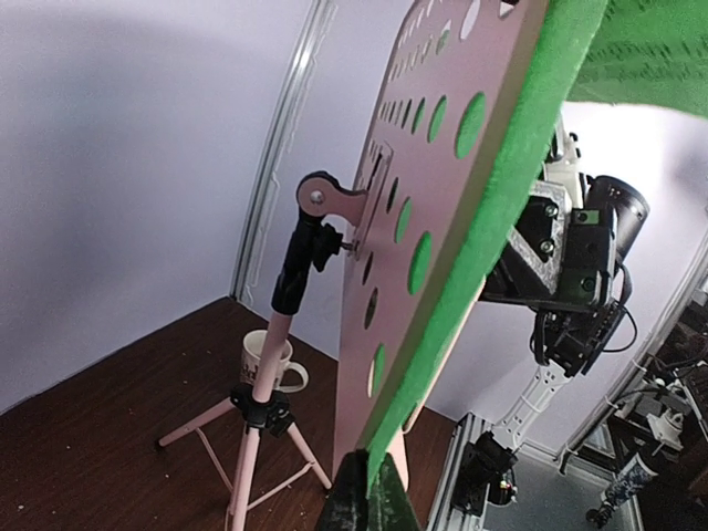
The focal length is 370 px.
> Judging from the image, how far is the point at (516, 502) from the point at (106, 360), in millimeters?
907 millimeters or so.
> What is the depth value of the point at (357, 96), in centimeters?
Maybe 78.9 centimeters.
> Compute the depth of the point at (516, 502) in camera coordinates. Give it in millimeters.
Depth: 650 millimeters.
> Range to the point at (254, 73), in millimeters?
Approximately 708 millimeters.
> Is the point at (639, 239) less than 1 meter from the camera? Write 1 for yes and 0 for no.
1
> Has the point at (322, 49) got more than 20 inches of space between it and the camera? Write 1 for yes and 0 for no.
1
